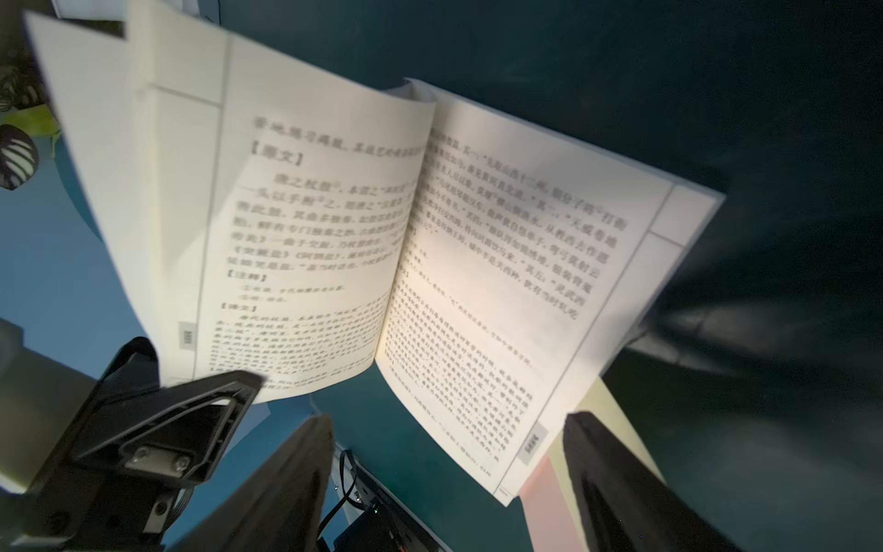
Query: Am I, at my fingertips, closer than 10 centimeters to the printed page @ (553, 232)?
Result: Yep.
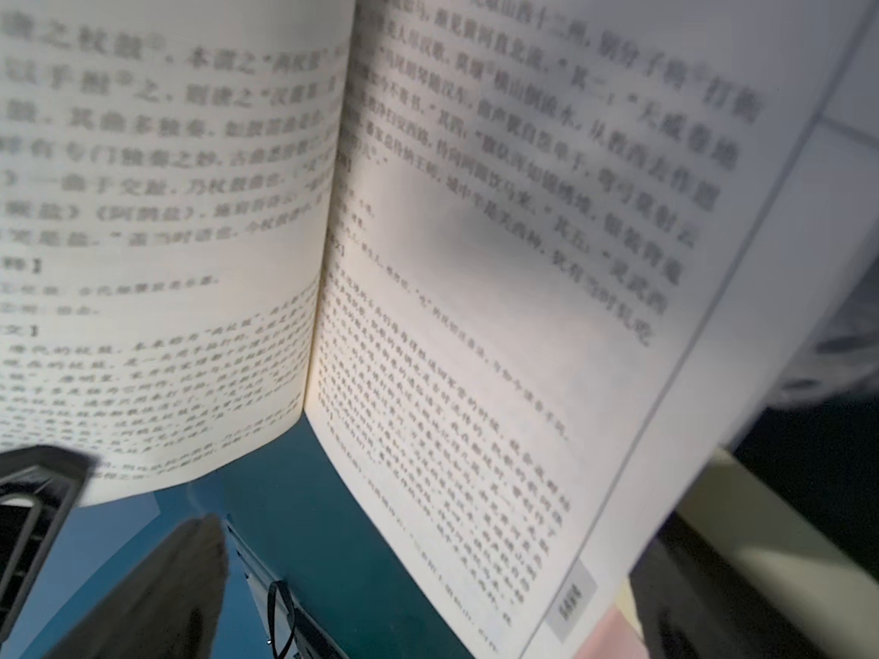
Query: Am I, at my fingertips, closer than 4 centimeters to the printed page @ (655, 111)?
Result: Nope.
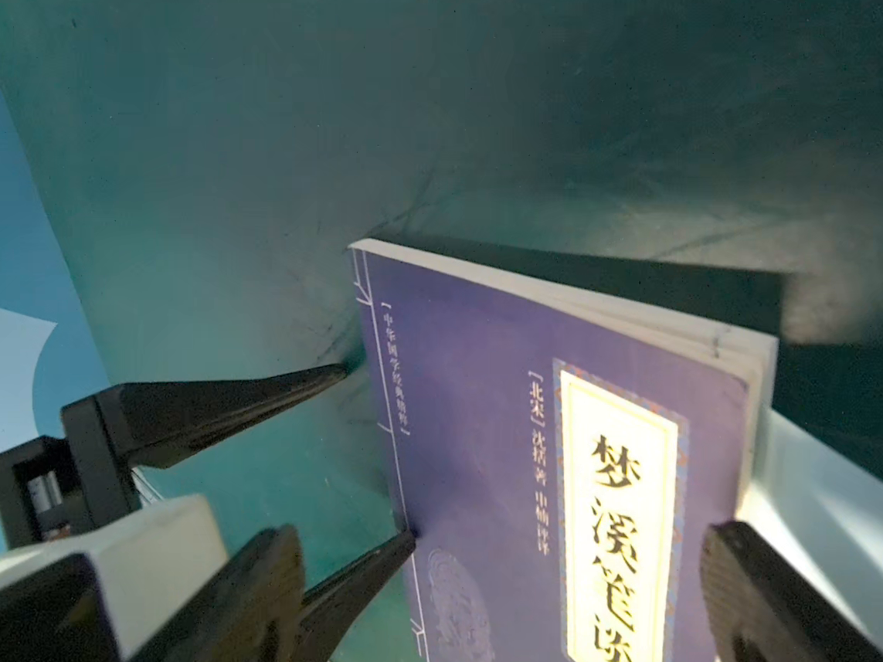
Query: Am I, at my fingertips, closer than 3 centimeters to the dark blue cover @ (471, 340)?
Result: Nope.
